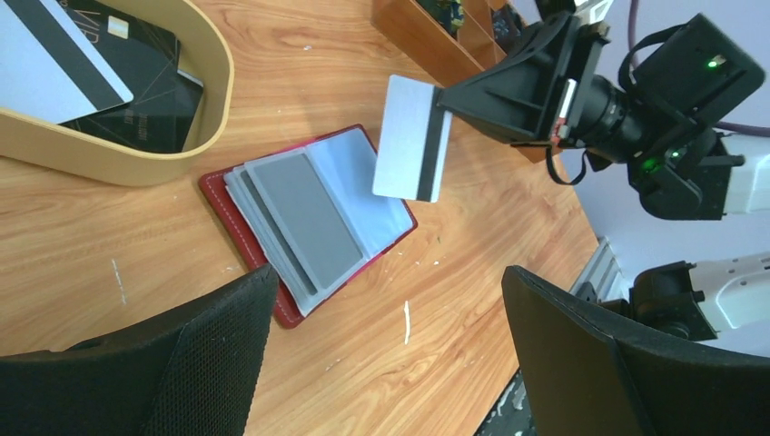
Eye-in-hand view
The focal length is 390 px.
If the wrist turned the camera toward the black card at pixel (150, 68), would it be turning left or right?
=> Left
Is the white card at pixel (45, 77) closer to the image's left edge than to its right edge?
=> Yes
